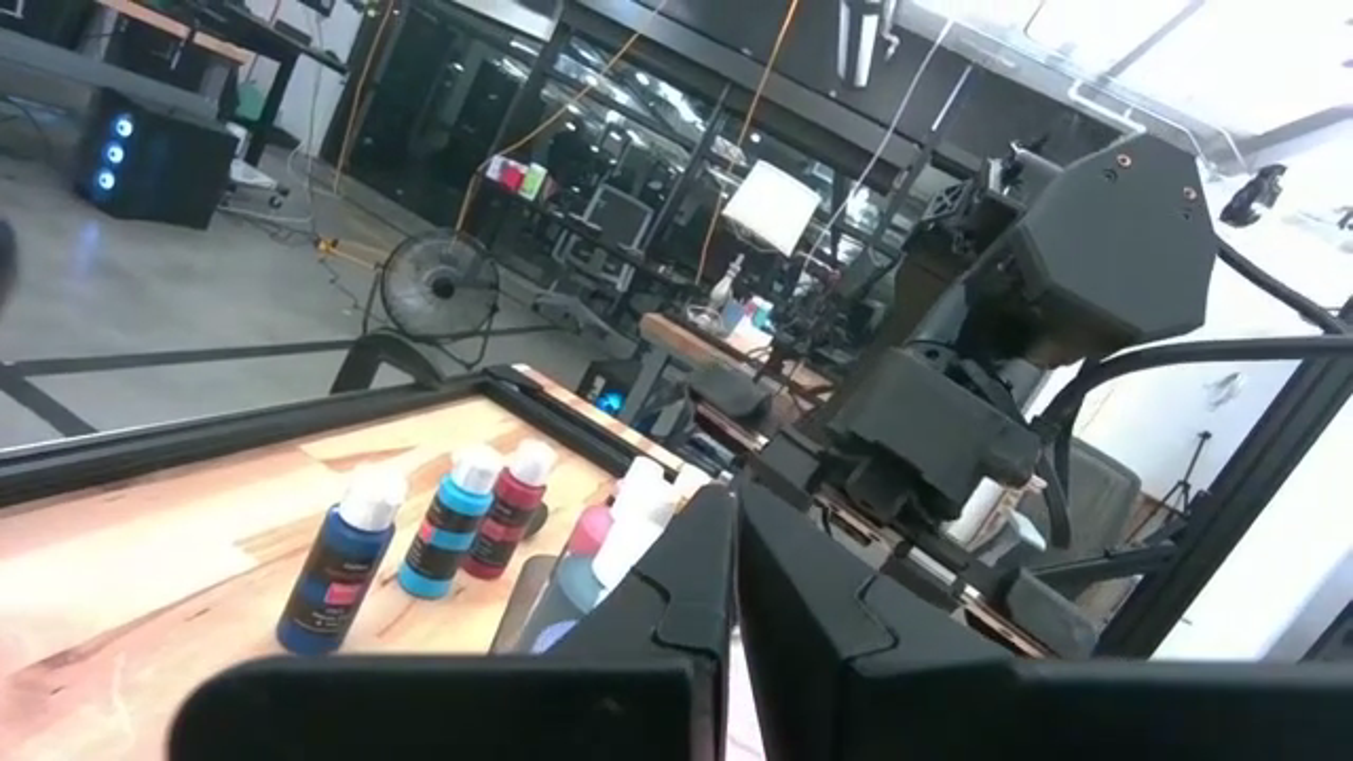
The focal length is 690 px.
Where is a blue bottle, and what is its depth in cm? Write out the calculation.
Position in the image: (461, 499)
Opposite edges: (416, 594), (489, 446)
Apparent size = √((489 - 416)² + (594 - 446)²) = 165 px
Actual size ≈ 10.2 cm
Distance from the camera = focal length · actual size / apparent size = 690 · 10.2 / 165 = 42.7 cm
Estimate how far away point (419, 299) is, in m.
3.00
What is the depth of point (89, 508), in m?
0.36
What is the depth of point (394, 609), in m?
0.41
